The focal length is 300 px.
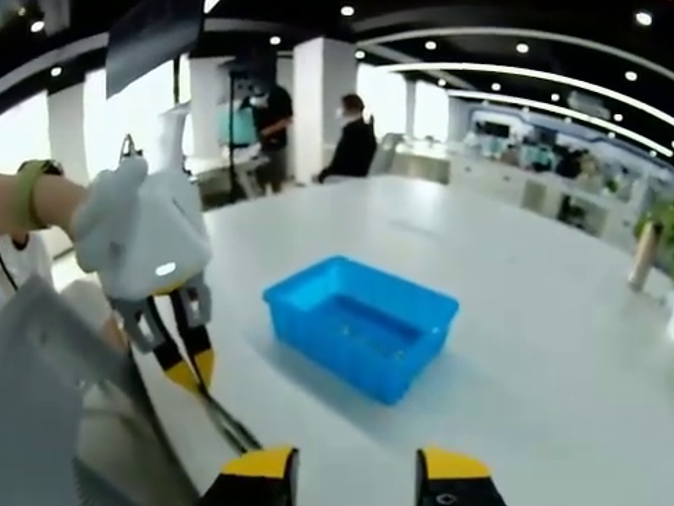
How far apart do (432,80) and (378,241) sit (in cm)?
583.7

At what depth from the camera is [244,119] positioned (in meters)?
1.870

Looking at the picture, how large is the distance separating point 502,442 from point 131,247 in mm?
298

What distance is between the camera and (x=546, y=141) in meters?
3.838

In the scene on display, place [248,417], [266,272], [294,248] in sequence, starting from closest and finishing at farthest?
[248,417], [266,272], [294,248]

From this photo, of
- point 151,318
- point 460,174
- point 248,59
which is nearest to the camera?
point 151,318

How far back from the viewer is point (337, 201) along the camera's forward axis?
34.04 inches

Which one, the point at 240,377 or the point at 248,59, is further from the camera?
the point at 248,59

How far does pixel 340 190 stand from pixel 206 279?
0.656m

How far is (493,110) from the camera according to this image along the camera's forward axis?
184.90 inches

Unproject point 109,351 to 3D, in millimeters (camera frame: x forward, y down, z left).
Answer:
(246, 95, 258)

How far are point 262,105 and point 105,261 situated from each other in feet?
7.491

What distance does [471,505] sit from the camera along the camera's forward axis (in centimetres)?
5.0

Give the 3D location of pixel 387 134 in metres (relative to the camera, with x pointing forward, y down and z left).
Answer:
(1.978, -0.854, -0.344)

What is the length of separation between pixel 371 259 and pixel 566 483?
0.424 m

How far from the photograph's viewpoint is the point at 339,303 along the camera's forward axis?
0.372m

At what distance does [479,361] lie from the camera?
0.900 feet

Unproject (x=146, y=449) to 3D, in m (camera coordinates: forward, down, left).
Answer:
(0.178, 0.161, 0.173)

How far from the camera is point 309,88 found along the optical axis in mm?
3606

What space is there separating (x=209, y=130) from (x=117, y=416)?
4335 millimetres

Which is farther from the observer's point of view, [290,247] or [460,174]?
[460,174]

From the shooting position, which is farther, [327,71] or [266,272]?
[327,71]

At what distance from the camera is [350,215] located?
0.730m
